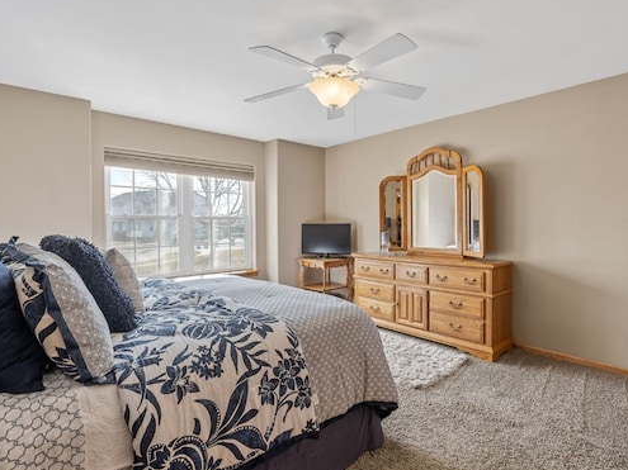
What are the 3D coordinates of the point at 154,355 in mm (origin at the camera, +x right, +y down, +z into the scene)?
(-551, 420, 1282)

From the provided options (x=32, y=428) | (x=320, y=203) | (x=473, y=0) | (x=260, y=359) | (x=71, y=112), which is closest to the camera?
(x=32, y=428)

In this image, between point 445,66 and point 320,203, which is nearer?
point 445,66

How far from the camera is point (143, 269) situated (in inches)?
163

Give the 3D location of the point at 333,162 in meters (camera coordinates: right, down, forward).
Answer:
(0.30, -1.06, 5.17)

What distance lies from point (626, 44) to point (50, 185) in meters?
4.55

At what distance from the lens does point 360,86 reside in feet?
7.66

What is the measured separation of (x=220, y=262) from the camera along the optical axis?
15.5 ft

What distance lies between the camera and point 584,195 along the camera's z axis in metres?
2.80

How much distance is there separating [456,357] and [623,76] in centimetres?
262

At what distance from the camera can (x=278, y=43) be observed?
7.49 feet

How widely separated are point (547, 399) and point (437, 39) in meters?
2.48

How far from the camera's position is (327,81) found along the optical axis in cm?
214

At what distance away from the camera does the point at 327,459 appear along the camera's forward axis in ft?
5.35

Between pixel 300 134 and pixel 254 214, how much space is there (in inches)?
48.8

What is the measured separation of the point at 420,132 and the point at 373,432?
10.6ft

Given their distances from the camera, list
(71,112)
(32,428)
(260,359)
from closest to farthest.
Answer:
1. (32,428)
2. (260,359)
3. (71,112)

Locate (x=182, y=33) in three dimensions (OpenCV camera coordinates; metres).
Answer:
(-0.79, -1.23, 2.21)

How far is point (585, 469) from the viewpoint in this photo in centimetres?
165

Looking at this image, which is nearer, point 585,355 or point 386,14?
point 386,14

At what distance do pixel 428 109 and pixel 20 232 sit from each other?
381 cm

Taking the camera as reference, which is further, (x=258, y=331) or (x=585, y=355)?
(x=585, y=355)

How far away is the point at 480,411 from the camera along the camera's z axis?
221 cm
